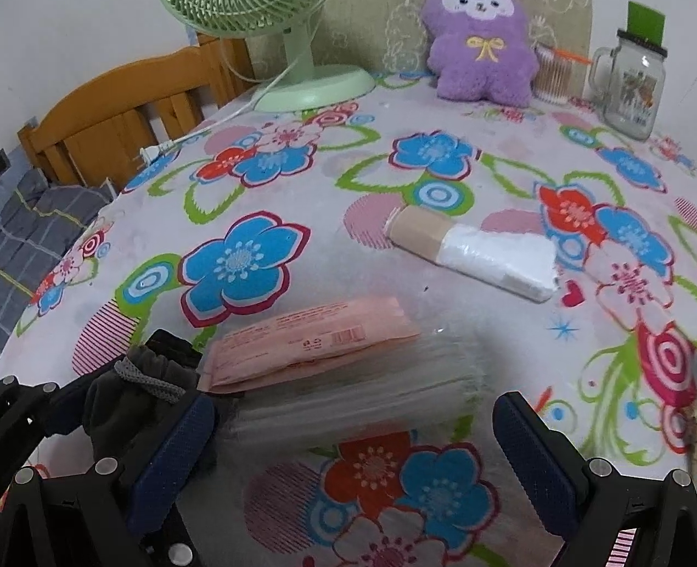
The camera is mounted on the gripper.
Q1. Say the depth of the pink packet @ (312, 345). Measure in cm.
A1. 13.2 cm

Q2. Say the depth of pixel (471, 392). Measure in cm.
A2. 13.0 cm

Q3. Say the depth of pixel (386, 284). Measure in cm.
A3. 17.5 cm

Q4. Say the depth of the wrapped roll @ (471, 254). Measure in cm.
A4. 16.4 cm

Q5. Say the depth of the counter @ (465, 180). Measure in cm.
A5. 23.1 cm

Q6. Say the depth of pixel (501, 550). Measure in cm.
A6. 8.5 cm

